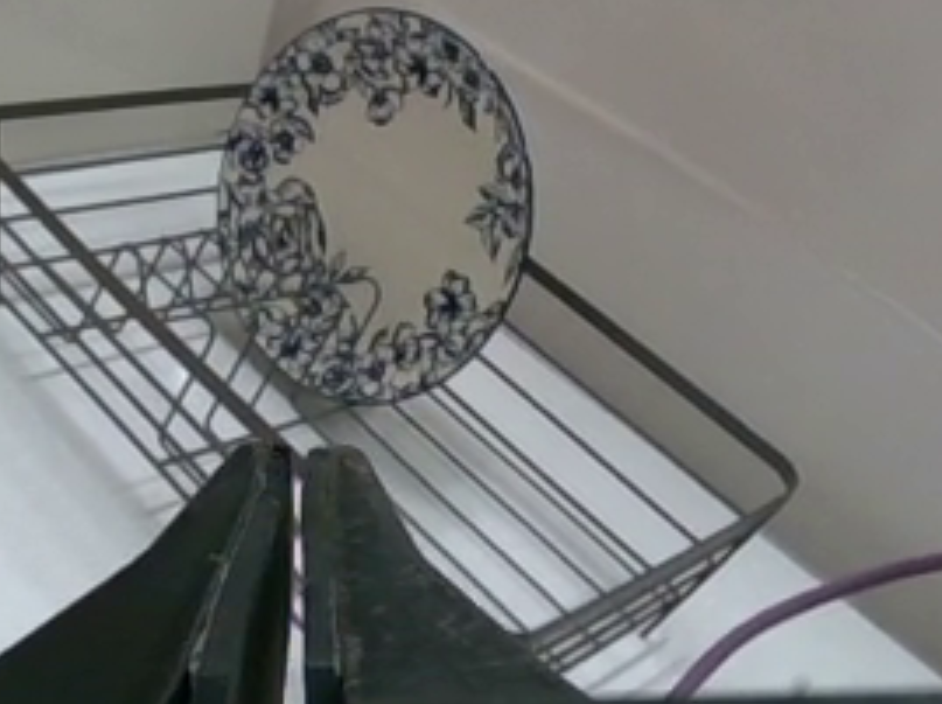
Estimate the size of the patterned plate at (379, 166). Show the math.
Actual size ≈ 21.1 cm
Edges: (374, 12), (374, 401)
Size in the image = 401 - 12 = 389 px
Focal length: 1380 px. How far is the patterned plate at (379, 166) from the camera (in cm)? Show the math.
Distance = focal length · actual size / size in the image = 1380 · 21.1 / 389 = 74.9 cm
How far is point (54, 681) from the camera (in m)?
0.082
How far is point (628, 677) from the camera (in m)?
0.681
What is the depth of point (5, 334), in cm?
74.6
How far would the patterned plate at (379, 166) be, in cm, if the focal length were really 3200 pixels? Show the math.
Distance = focal length · actual size / size in the image = 3200 · 21.1 / 389 = 173.6 cm
